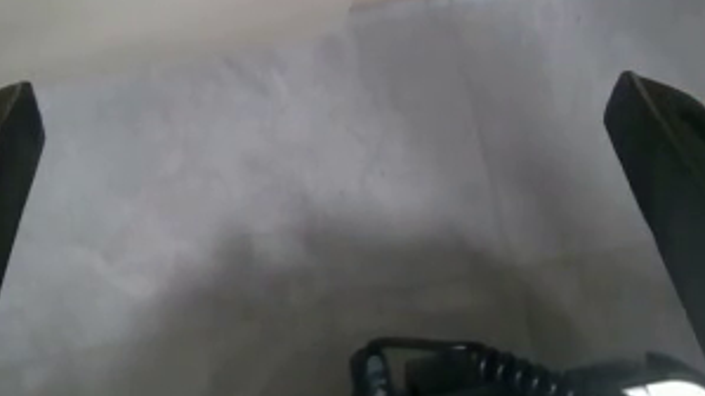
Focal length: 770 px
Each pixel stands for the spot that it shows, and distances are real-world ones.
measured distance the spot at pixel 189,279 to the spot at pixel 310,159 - 6in.
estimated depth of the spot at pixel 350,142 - 29in.
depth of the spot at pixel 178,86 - 28in.
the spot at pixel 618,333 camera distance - 30in.
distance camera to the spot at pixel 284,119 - 29in.
